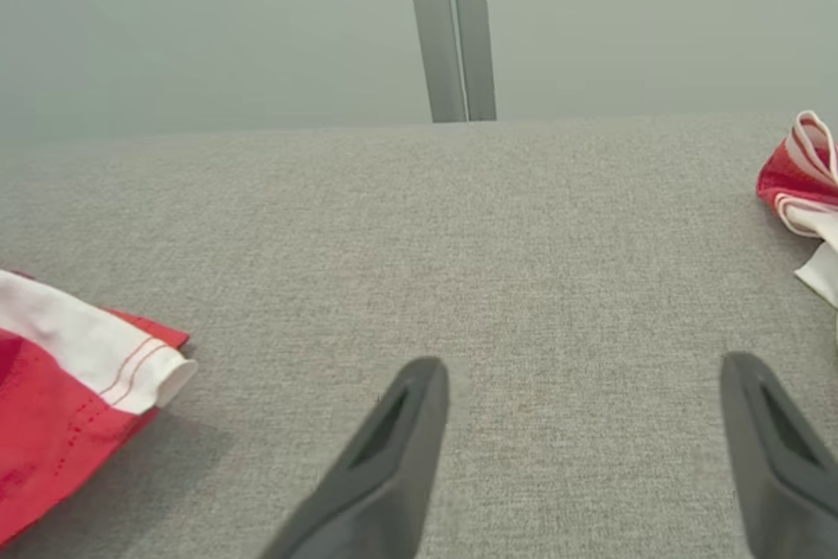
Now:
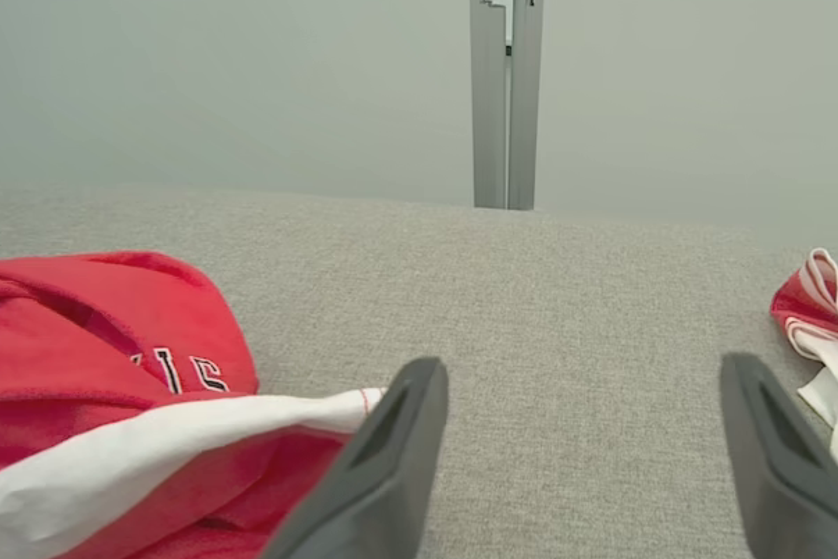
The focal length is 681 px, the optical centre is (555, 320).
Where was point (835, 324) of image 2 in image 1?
[831, 195]
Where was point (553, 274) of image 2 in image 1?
[516, 180]
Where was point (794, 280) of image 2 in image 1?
[780, 152]
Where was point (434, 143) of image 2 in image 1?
[381, 65]
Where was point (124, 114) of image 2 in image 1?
[44, 73]
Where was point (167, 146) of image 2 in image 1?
[97, 103]
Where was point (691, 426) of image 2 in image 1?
[680, 323]
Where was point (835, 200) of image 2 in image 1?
[818, 78]
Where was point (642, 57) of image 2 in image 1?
out of view
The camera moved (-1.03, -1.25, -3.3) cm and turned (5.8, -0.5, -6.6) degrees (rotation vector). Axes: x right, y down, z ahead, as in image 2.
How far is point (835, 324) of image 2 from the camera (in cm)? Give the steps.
In image 1: (831, 195)
Lens distortion: small
Corrected for the turn = (831, 195) rotated by (-5.8, 0.5, 6.6) degrees = (843, 297)
Shift in y = 297 - 324 = -27 px
Pixels from centre = 297 - 320 = -23 px
Depth = (focal length · move down - pixels from centre · move ahead) / shift = (681 · (-1.25) - (-23) · (-3.3)) / (-27) = (-851.25 - 75.9) / (-27) = -927.15 / (-27) = 34.3 cm
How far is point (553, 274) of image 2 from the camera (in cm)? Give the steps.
In image 1: (516, 180)
Lens distortion: small
Corrected for the turn = (516, 180) rotated by (-5.8, 0.5, 6.6) degrees = (535, 247)
Shift in y = 247 - 274 = -27 px
Pixels from centre = 247 - 320 = -73 px
Depth = (focal length · move down - pixels from centre · move ahead) / shift = (681 · (-1.25) - (-73) · (-3.3)) / (-27) = (-851.25 - 240.9) / (-27) = -1092.15 / (-27) = 40.5 cm
